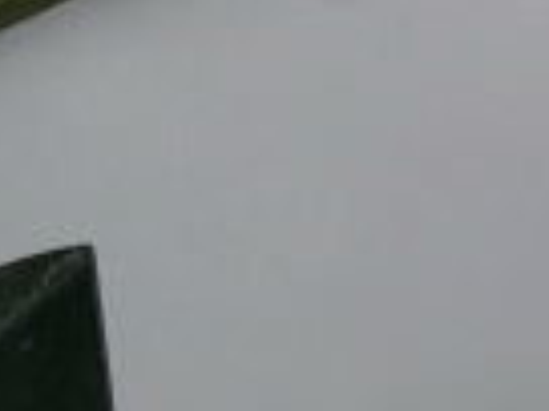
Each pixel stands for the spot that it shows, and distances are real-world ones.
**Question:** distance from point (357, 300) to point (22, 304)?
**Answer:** Around 22.7 centimeters.

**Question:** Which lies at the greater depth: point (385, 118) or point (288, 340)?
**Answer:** Point (385, 118).

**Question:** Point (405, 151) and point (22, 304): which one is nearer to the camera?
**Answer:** Point (22, 304).

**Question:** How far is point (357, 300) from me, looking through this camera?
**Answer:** Around 30.2 centimeters.

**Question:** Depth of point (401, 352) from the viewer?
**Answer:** Around 28.1 centimeters.

